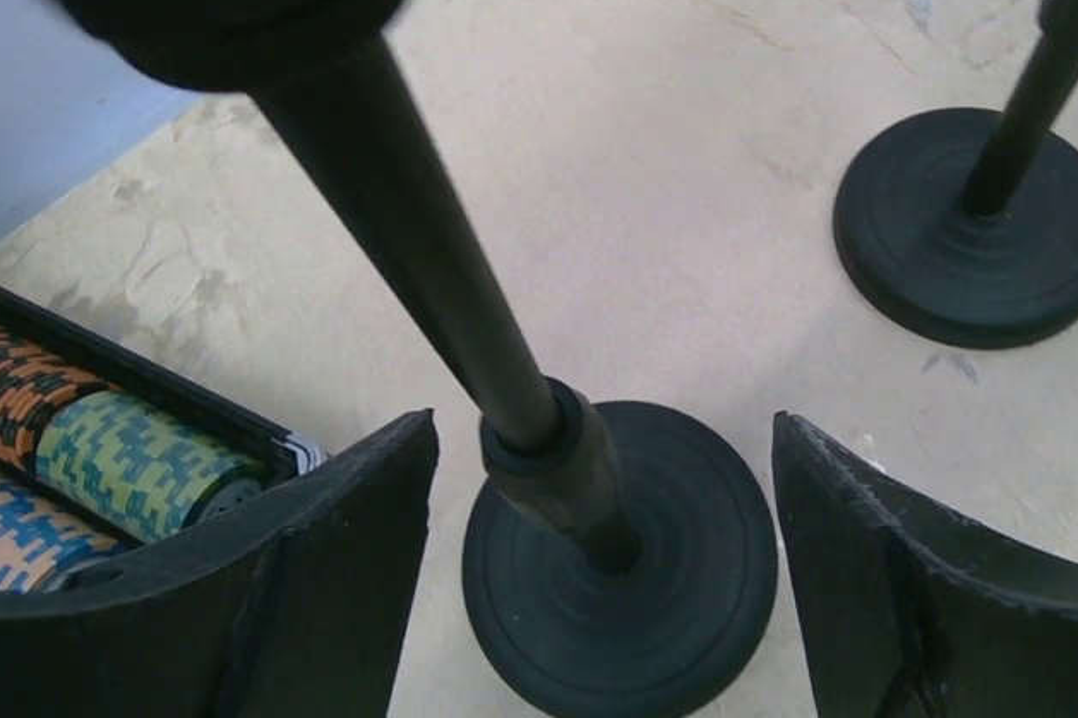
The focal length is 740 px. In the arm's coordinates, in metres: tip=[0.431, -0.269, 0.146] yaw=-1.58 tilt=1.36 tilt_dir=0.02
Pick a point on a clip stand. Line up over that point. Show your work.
Clip stand: pixel (976, 230)
Going straight down, the gripper lands at: (602, 434)
Offset right in the picture ≈ 0.128 m
Offset up in the picture ≈ 0.118 m
Picture right, in the arm's axes = (cos(yaw), sin(yaw)) = (cos(-1.58), sin(-1.58)) = (-0.009, -1.000)
Picture up, in the arm's axes = (-sin(yaw), cos(yaw)) = (1.000, -0.009)
Move = offset right * picture right + offset up * picture up = 0.128 * (-0.009, -1.000) + 0.118 * (1.000, -0.009) = (0.117, -0.129) m
New position = tip + move = (0.431, -0.269) + (0.117, -0.129) = (0.548, -0.398) m
Length of the move = sqrt(0.117^2 + (-0.129)^2) = 0.174 m
Already lined up (within 0.02 m)? 0.174 >= 0.02, so no
